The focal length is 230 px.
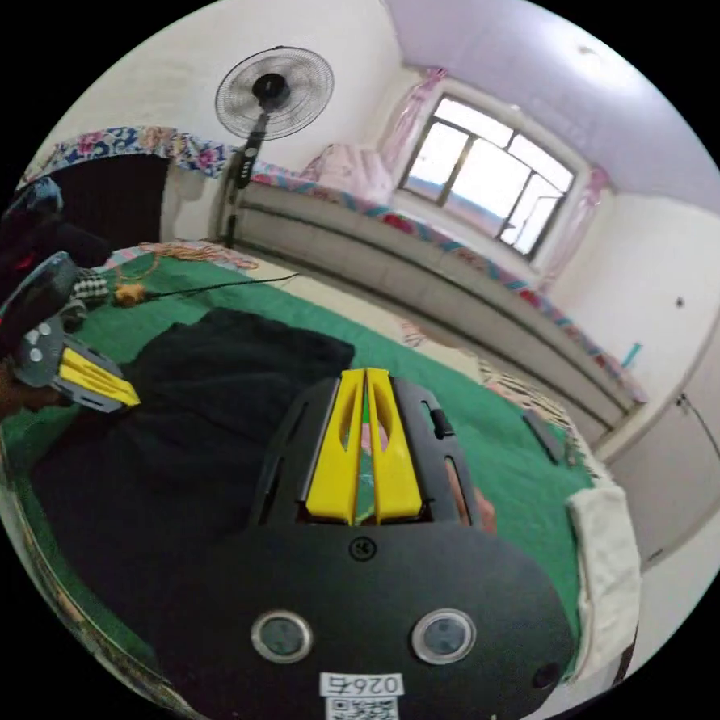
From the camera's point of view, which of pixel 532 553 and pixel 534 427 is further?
pixel 534 427

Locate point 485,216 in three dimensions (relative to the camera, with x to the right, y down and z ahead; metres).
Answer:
(1.671, -1.982, 2.475)

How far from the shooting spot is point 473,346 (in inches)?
50.28

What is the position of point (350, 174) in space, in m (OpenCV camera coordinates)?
(-0.102, -1.643, 1.637)

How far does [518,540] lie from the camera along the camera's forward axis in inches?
10.26

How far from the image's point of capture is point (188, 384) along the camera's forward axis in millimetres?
289

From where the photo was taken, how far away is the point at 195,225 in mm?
1037

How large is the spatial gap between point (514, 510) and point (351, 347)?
47.2 centimetres

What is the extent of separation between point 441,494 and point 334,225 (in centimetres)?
132.3

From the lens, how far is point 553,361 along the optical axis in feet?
3.829

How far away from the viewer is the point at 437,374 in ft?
1.863

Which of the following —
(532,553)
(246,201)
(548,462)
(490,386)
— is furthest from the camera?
(246,201)

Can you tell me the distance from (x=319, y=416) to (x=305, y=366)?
33.5 cm

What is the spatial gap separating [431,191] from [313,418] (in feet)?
11.163

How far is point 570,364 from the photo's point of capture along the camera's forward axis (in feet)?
3.731

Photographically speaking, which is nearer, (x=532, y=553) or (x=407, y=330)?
(x=532, y=553)

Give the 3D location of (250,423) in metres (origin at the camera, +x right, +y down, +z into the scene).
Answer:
(-0.152, 0.084, 0.284)

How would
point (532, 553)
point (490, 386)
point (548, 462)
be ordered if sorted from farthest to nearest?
1. point (490, 386)
2. point (548, 462)
3. point (532, 553)

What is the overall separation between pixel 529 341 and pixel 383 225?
3.569 feet

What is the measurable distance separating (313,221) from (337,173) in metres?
0.997

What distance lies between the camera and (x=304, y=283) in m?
0.781

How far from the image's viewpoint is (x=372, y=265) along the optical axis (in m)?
1.192
